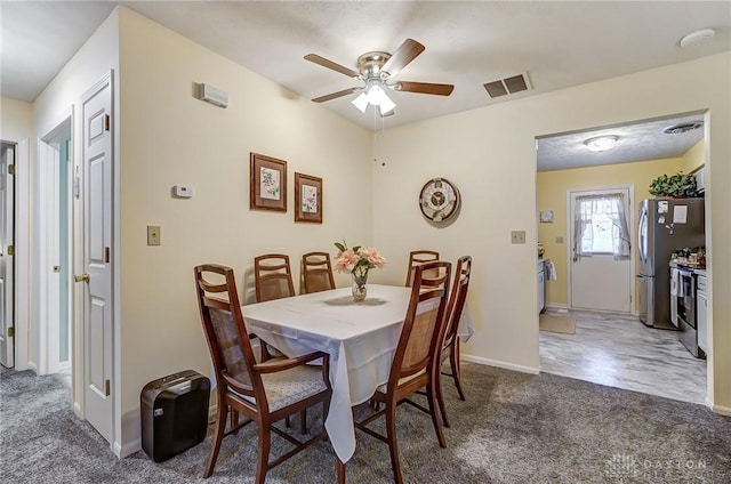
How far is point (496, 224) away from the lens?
3.22 meters

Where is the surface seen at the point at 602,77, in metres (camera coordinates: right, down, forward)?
(1.83, -1.27, 2.67)

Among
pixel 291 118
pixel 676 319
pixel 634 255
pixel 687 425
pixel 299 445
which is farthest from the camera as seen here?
pixel 634 255

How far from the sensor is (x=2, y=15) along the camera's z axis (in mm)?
1885

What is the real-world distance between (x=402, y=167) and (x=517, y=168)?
120 cm

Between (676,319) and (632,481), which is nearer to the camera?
(632,481)

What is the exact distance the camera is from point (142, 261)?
193 cm

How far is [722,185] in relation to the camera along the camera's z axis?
2.31 metres

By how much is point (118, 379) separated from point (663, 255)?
5.74 m

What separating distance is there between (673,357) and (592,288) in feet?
7.93

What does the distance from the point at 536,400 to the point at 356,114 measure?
9.77ft

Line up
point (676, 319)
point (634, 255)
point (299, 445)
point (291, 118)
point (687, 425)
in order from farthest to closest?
point (634, 255) > point (676, 319) > point (291, 118) > point (687, 425) > point (299, 445)

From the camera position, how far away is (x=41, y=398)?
2508 mm

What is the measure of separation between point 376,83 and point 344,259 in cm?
118

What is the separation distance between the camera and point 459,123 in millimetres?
3404

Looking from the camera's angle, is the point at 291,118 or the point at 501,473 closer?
the point at 501,473

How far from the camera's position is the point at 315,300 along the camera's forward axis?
242 centimetres

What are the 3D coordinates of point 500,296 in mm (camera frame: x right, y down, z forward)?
(1254, 502, 3201)

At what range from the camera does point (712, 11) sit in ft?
6.27

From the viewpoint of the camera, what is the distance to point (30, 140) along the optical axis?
9.96 ft

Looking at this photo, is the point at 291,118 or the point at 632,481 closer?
the point at 632,481

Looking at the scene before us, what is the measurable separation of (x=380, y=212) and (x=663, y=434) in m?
2.89

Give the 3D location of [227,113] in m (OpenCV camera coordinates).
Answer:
(-0.97, -0.91, 2.44)
